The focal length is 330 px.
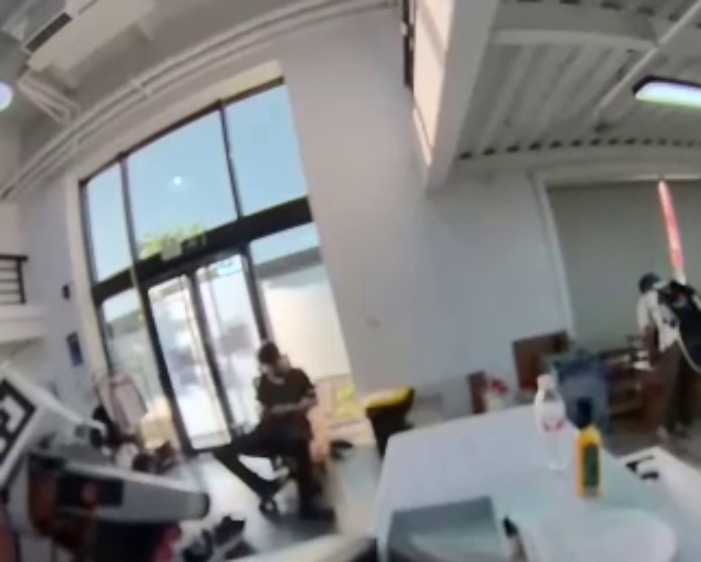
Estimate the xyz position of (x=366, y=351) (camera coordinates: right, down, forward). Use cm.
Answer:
(16.7, 72.5, 334.7)

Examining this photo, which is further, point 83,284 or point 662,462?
point 83,284

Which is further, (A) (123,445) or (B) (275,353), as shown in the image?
(A) (123,445)

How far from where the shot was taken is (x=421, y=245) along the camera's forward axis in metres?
3.43

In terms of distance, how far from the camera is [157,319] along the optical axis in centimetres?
422.4

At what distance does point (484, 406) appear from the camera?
2.70 meters

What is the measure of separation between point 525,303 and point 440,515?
3254 millimetres

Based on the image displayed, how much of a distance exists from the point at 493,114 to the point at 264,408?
3072 millimetres

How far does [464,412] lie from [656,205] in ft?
11.47

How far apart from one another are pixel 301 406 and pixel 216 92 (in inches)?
168.09

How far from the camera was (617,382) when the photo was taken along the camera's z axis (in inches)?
106.48

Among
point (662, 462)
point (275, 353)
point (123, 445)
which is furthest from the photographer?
point (123, 445)

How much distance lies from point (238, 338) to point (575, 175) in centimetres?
439.0

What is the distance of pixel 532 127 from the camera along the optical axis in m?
2.83

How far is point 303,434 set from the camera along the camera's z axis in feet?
7.23

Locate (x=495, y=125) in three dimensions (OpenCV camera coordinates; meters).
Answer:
(1.207, -1.414, 2.733)

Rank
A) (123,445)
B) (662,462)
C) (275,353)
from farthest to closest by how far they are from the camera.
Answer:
(123,445) → (275,353) → (662,462)

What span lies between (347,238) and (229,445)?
7.612ft

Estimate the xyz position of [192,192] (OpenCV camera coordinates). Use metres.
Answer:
(-2.079, -1.236, 4.343)

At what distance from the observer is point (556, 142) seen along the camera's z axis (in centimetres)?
316.5

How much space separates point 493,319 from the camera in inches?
125.51

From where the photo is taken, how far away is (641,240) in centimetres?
312.5

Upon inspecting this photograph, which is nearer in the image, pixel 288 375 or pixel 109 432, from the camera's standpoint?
pixel 288 375
